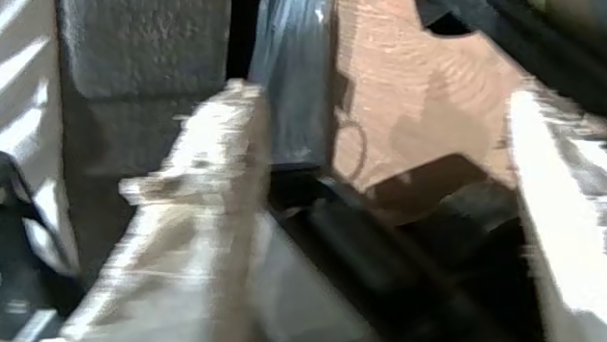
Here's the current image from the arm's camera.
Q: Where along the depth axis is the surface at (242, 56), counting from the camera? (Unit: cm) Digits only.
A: 87.3
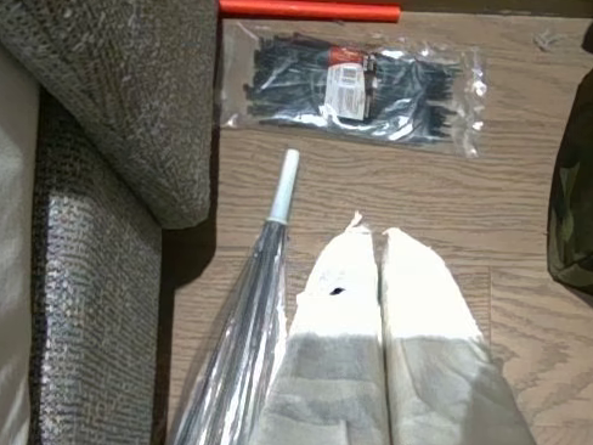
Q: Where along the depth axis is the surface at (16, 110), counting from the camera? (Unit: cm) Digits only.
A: 29.3
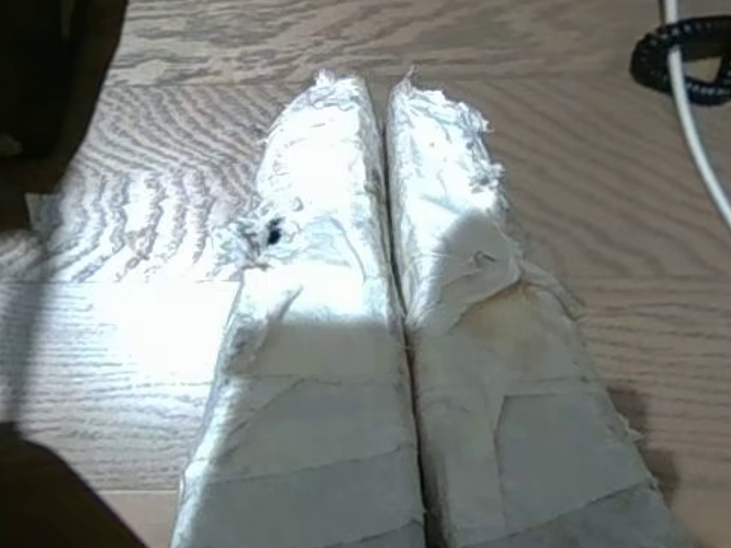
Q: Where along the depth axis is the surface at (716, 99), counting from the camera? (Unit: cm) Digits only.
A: 63.9
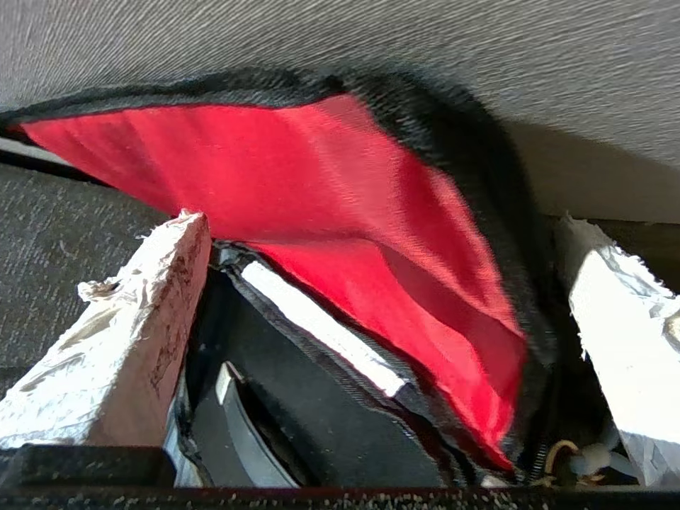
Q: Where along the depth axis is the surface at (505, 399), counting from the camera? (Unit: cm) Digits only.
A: 16.4
